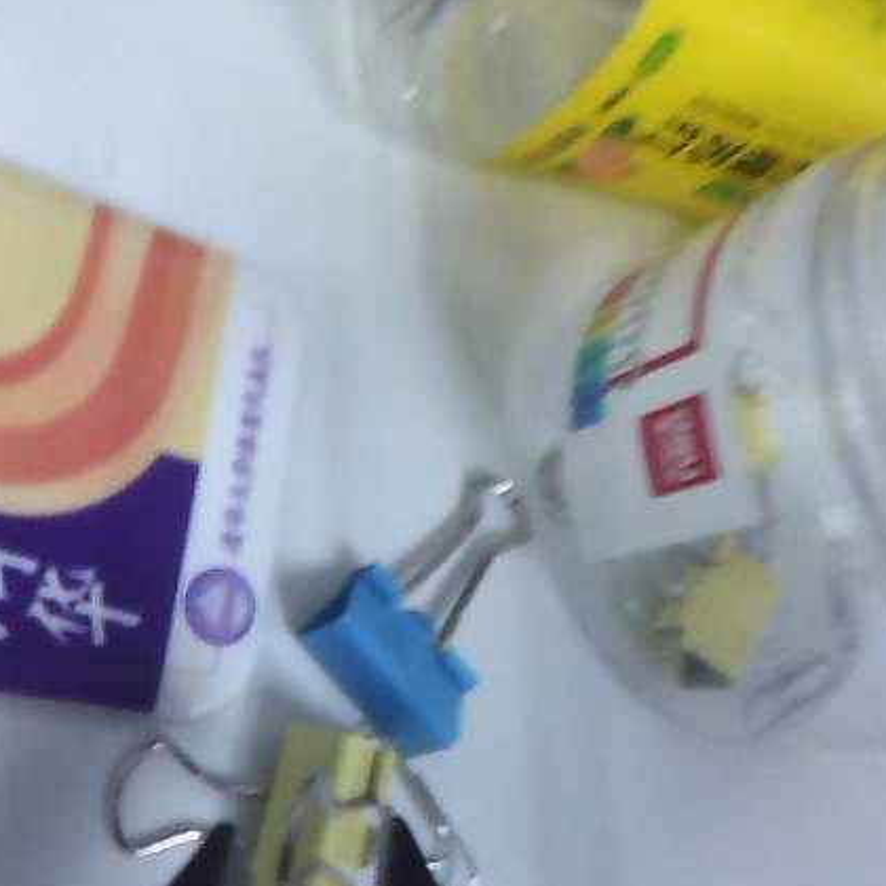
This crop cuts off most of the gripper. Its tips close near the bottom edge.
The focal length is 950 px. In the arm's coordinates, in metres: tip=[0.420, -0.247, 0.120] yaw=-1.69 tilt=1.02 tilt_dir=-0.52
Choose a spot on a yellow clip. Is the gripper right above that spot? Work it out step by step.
Yellow clip: at (317, 836)
Going straight down, the gripper lands at: (179, 848)
Gap right in the picture ≈ 0.012 m
Gap up in the picture ≈ 0.002 m
Picture right, in the arm's axes = (cos(yaw), sin(yaw)) = (cos(-1.69), sin(-1.69)) = (-0.119, -0.993)
Picture up, in the arm's axes = (-sin(yaw), cos(yaw)) = (0.993, -0.119)
Move = gap right × picture right + gap up × picture up = 0.012 × (-0.119, -0.993) + 0.002 × (0.993, -0.119) = (0.001, -0.012) m
Goal = tip + move = (0.420, -0.247) + (0.001, -0.012) = (0.421, -0.259) m
Length of the move = √(0.001² + (-0.012)²) = 0.012 m
Lined up (within 0.02 m)? 0.012 < 0.02, so yes
